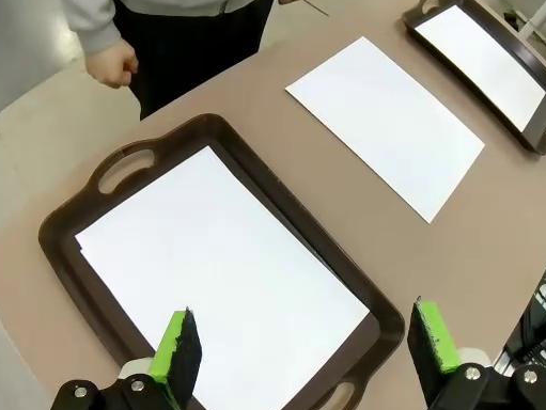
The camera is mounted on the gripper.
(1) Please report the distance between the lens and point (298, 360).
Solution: 42.7cm.
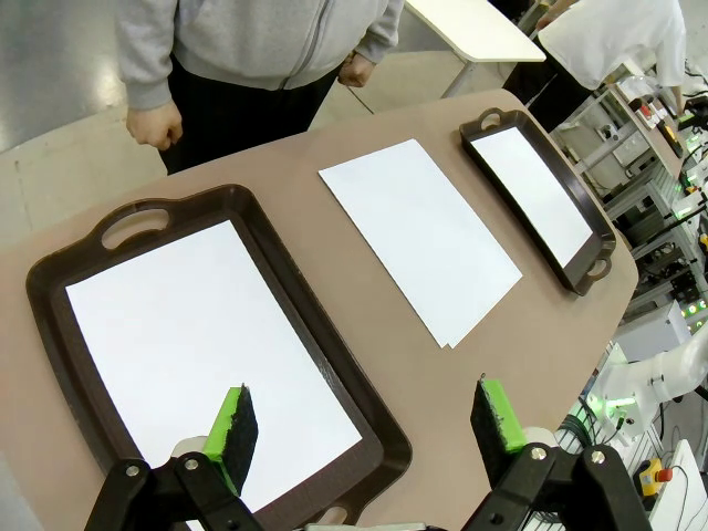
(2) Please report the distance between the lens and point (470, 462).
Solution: 45.4cm.
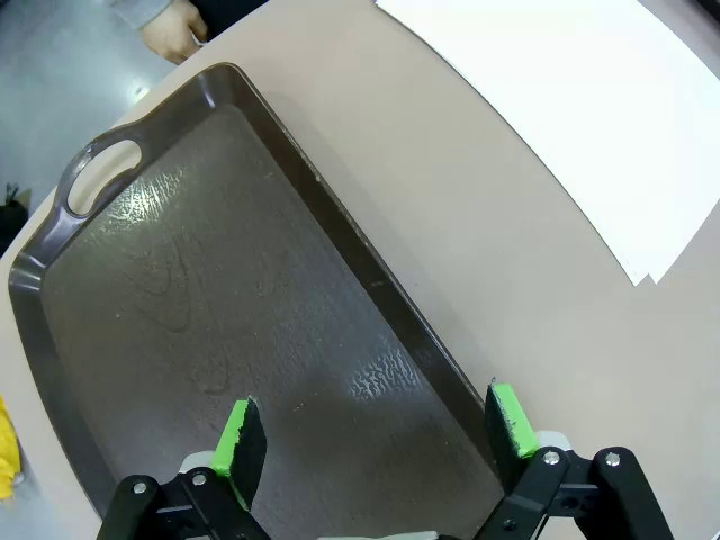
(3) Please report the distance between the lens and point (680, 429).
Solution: 20.0cm.
